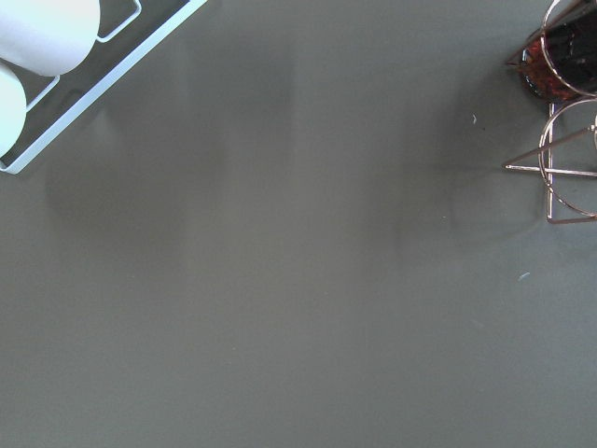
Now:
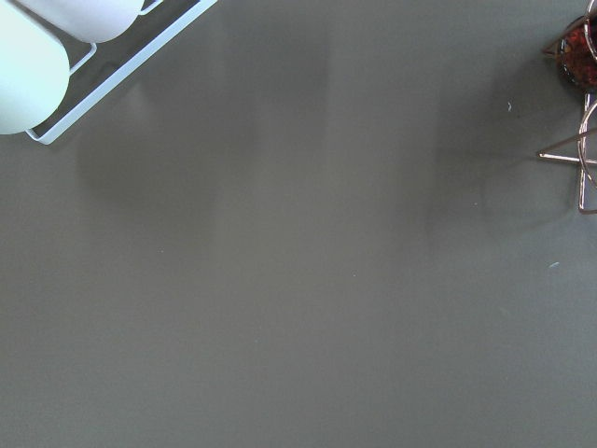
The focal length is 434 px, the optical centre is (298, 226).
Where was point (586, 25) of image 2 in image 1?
[542, 38]
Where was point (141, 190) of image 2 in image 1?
[109, 217]
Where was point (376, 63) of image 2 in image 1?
[340, 80]
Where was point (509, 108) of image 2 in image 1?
[474, 121]
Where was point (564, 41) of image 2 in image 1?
[525, 52]
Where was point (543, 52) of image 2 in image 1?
[505, 64]
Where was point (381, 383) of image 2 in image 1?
[357, 400]
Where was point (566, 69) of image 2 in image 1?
[528, 80]
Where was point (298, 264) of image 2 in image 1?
[269, 284]
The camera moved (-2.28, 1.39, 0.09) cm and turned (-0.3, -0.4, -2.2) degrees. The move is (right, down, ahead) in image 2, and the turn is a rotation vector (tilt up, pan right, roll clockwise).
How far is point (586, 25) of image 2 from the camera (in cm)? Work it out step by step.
Same point in image 1: (542, 38)
Lens distortion: small
With the camera's turn undone = (542, 38) rotated by (0.3, 0.4, 2.2) degrees = (554, 44)
Parallax in x = 554 − 586 = -32 px
Pixels from centre = 554 − 298 = 256 px
Depth = (focal length × move right − pixels from centre × move ahead) ÷ parallax = (434 × (-2.28) − 256 × 0.09) ÷ (-32) = (-989.52 − 23.04) ÷ (-32) = -1012.56 ÷ (-32) = 31.6 cm
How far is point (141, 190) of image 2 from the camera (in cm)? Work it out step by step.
Same point in image 1: (109, 217)
Lens distortion: small
With the camera's turn undone = (109, 217) rotated by (0.3, 0.4, 2.2) degrees = (113, 208)
Parallax in x = 113 − 141 = -28 px
Pixels from centre = 113 − 298 = -185 px
Depth = (focal length × move right − pixels from centre × move ahead) ÷ parallax = (434 × (-2.28) − (-185) × 0.09) ÷ (-28) = (-989.52 − (-16.65)) ÷ (-28) = -972.87 ÷ (-28) = 34.7 cm
